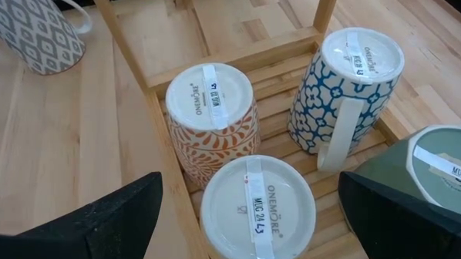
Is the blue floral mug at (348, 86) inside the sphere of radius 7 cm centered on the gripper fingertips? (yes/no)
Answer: No
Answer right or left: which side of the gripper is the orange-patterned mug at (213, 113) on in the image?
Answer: Left
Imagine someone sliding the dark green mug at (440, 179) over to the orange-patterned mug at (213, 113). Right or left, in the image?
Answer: Left
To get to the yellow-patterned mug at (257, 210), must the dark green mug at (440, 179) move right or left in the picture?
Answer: Left
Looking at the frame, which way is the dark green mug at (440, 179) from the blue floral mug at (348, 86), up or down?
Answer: Down
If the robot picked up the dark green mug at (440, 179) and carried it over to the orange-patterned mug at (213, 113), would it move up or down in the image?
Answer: Up
